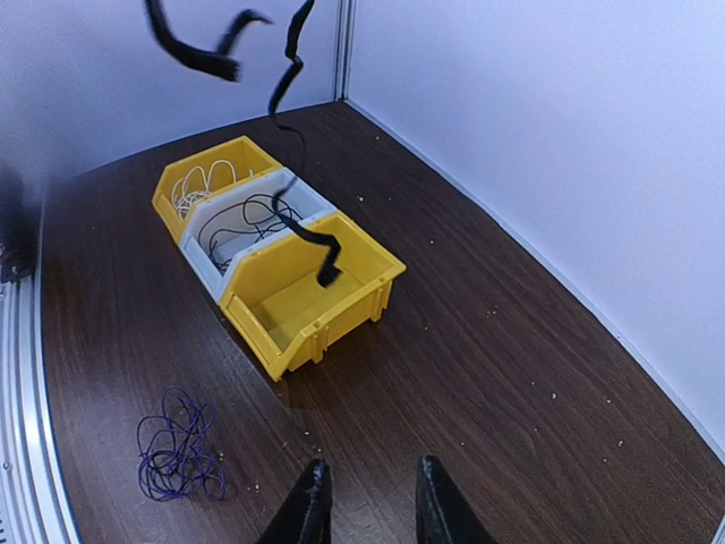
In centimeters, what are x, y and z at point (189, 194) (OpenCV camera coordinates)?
(-26.9, -11.3, 53.1)

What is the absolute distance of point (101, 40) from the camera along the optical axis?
1.677 ft

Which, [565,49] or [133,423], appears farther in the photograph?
[565,49]

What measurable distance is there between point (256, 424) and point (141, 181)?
49.7 cm

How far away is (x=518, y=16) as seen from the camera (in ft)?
1.480

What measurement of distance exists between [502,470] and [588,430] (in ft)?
0.429

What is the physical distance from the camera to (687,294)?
1.270 ft

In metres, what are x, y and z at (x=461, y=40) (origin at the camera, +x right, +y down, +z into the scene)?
(0.159, -0.388, 0.559)

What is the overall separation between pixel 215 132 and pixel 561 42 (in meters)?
0.666

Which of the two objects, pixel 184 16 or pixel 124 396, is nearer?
pixel 124 396

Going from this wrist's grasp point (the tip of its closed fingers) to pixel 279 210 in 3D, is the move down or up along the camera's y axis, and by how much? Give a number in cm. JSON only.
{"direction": "up", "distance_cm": 14.1}

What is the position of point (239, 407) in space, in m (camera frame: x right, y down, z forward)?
(-0.135, 0.145, 0.371)

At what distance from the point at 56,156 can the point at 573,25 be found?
95.3 centimetres

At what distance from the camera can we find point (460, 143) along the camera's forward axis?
663 mm

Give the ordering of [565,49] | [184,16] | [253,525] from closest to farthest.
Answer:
[253,525] < [565,49] < [184,16]

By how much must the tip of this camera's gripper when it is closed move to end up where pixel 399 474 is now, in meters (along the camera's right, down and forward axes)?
(0.029, 0.148, 0.251)

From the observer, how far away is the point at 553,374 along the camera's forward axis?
17.12 inches

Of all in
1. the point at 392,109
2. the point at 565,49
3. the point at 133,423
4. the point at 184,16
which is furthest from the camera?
the point at 392,109

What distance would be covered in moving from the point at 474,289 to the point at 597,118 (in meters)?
0.295

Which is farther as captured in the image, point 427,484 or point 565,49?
point 565,49

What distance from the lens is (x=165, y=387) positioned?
0.371 meters

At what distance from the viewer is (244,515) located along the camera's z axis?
29.8cm

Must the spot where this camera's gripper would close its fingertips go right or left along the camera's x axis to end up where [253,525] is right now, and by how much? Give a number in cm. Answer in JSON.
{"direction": "left", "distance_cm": 10.8}

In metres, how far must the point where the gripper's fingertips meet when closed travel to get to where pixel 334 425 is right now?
0.301

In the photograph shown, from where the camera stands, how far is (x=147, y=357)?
391mm

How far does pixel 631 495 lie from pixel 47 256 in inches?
34.82

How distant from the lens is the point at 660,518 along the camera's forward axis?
0.301m
